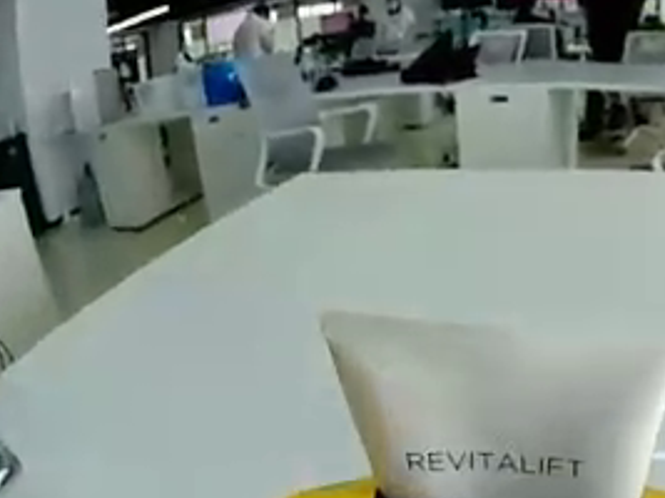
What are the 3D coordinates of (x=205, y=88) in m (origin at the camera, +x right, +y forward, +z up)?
(-0.765, 2.848, 0.878)

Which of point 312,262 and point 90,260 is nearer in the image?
point 312,262

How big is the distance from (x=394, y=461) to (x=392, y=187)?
764mm

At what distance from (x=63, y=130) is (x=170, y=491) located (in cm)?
418.8

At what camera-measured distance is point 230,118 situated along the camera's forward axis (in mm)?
2666

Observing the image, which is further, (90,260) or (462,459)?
(90,260)

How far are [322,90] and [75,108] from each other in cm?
208.8

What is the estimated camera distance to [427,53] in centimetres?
224.9

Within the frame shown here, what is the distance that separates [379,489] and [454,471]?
0.81 inches

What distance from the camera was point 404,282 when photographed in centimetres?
52.3

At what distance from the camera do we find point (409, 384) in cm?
8.4

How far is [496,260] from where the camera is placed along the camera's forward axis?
0.528 metres

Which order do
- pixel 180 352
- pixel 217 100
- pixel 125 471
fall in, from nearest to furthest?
1. pixel 125 471
2. pixel 180 352
3. pixel 217 100

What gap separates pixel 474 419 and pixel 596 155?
3.684 meters

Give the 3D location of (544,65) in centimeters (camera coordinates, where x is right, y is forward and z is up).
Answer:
(117.9, 275.5, 108.5)

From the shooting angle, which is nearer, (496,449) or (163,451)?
(496,449)

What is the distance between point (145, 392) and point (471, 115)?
1.909 meters

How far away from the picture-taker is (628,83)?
186.4cm

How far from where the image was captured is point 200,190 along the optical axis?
154.14 inches

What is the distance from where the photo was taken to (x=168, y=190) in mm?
3720

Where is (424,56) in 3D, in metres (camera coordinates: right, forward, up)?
(0.381, 2.260, 0.876)

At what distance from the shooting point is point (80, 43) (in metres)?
4.044

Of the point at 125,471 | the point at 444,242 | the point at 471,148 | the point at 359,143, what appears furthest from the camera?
the point at 359,143
